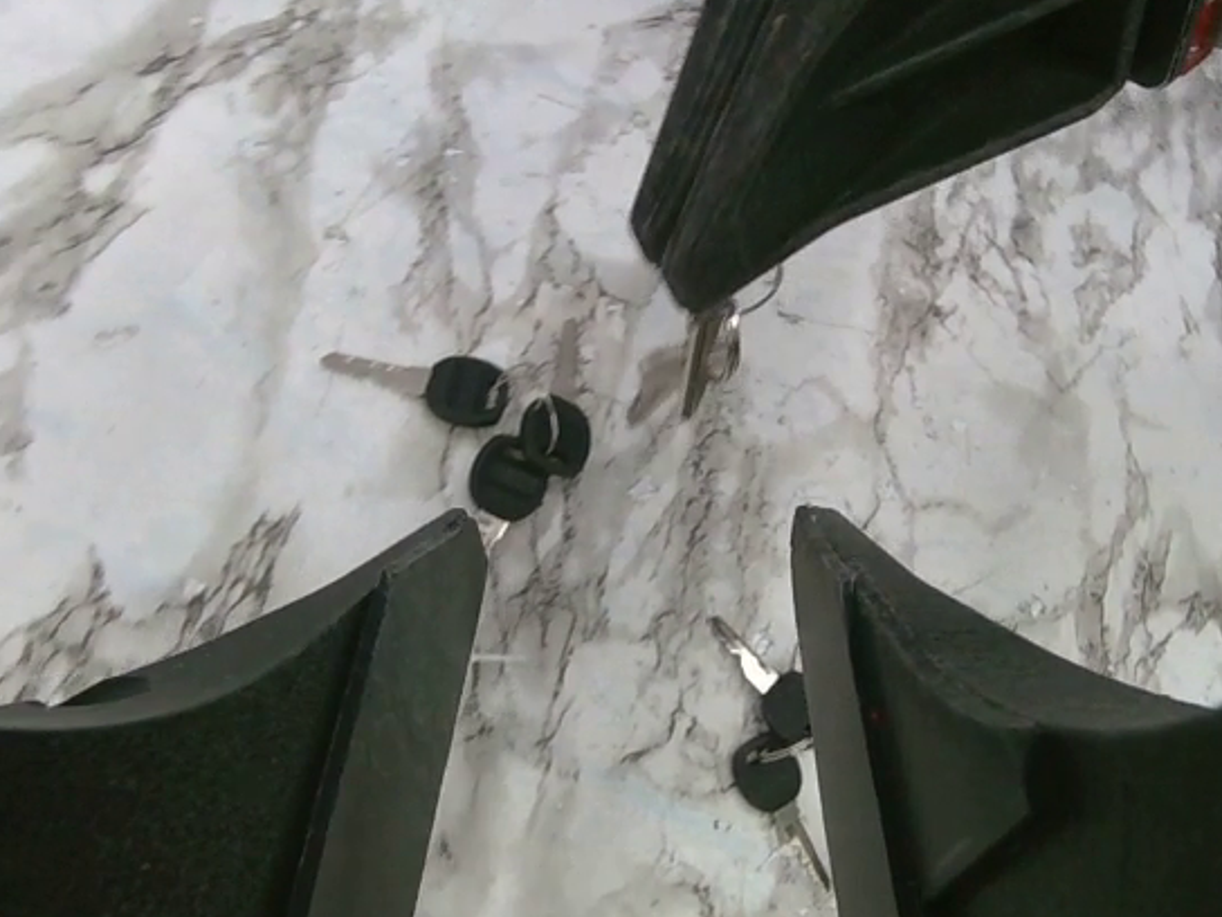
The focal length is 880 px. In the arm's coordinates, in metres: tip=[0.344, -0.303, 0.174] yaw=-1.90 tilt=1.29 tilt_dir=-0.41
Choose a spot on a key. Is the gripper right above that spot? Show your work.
Key: at (771, 783)
Spot straight below the gripper: (527, 660)
Error right in the picture ~ 0.082 m
Error up in the picture ~ -0.037 m
Picture right, in the arm's axes = (cos(yaw), sin(yaw)) = (cos(-1.90), sin(-1.90)) = (-0.323, -0.946)
Picture up, in the arm's axes = (-sin(yaw), cos(yaw)) = (0.946, -0.323)
Move = error right * picture right + error up * picture up = 0.082 * (-0.323, -0.946) + (-0.037) * (0.946, -0.323) = (-0.061, -0.066) m
New position = tip + move = (0.344, -0.303) + (-0.061, -0.066) = (0.283, -0.369) m
Length of the move = sqrt((-0.061)**2 + (-0.066)**2) = 0.090 m
Lined up (within 0.02 m)? 0.090 >= 0.02, so no
